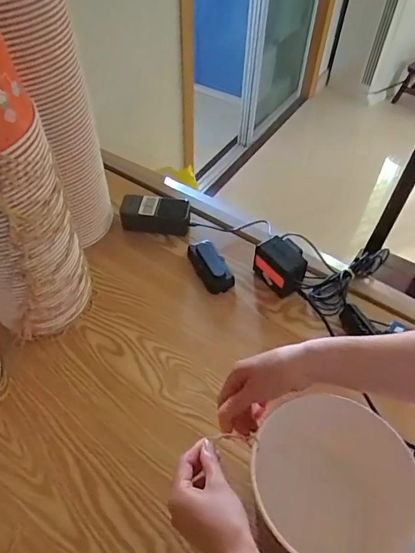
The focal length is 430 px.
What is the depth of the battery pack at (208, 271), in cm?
75.8
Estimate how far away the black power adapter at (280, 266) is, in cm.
71.3
